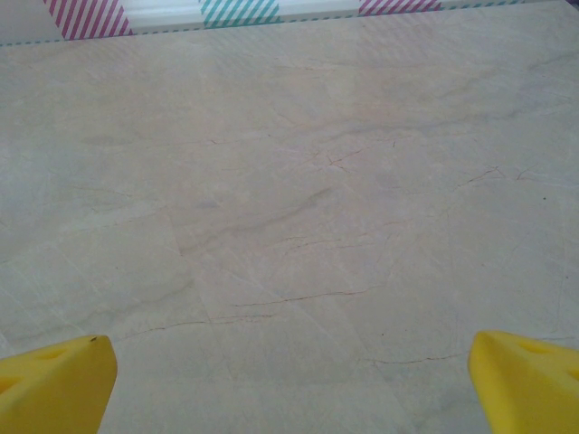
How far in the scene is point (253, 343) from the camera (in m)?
0.159

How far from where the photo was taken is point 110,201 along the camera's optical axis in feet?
0.741

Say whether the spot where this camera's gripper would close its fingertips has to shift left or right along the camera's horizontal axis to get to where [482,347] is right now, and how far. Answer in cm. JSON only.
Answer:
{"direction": "right", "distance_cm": 4.8}

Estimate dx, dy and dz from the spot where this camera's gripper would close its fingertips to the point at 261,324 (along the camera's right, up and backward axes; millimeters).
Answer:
(-13, -14, -72)

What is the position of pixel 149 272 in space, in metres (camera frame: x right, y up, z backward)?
(-0.072, -0.029, -0.189)

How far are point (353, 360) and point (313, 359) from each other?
0.017 meters

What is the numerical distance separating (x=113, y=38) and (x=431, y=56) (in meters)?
0.330

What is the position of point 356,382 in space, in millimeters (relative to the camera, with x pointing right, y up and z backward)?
(29, -68, -145)

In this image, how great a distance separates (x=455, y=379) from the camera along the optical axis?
0.142 meters

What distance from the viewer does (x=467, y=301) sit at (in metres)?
0.163

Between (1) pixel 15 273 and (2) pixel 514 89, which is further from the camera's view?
(2) pixel 514 89

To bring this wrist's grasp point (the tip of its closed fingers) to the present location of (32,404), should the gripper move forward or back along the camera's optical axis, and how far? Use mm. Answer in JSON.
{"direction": "back", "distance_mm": 28}

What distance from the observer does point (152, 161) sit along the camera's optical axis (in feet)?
0.809

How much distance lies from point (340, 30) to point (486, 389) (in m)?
0.350

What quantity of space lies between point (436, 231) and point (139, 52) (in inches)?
13.14

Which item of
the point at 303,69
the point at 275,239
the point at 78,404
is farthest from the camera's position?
the point at 303,69

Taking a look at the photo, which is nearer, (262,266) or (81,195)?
(262,266)

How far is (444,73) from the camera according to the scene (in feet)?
0.935

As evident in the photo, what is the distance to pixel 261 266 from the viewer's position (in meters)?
0.185

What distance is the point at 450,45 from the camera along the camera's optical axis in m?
0.313

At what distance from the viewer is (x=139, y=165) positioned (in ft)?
0.804

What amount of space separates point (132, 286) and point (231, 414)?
3.30 inches

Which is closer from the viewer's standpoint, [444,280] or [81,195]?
[444,280]

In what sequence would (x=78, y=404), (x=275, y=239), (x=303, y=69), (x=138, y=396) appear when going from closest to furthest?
(x=78, y=404)
(x=138, y=396)
(x=275, y=239)
(x=303, y=69)

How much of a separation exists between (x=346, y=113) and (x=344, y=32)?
13.6 centimetres

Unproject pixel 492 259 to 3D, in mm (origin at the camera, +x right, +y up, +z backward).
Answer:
(103, -20, -175)

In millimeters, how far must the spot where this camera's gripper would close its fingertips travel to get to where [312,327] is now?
71
